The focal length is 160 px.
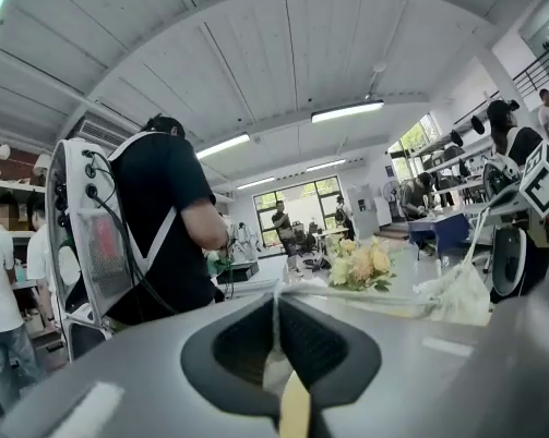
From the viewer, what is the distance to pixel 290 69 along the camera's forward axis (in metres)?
1.597

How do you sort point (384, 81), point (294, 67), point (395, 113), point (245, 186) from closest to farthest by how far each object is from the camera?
point (294, 67), point (384, 81), point (395, 113), point (245, 186)

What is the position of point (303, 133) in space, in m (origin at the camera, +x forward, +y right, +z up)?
(3.303, 0.643, 1.874)

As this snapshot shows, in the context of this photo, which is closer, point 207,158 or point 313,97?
point 313,97

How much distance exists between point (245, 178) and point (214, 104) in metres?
2.841

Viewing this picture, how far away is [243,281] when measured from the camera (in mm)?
1093

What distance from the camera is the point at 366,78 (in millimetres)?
1829

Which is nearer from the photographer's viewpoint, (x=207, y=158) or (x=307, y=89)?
(x=307, y=89)

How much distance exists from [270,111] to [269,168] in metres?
2.258

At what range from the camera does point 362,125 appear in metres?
3.275

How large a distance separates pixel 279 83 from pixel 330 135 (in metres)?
2.216

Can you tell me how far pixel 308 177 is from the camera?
5.216 m

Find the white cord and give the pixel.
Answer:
(277,314)

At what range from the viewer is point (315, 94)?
2139 mm

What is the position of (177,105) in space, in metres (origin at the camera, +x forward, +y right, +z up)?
(1.732, -1.302, 1.513)

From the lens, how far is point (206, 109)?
200.2cm

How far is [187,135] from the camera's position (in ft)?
8.021

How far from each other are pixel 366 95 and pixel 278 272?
318.7 cm
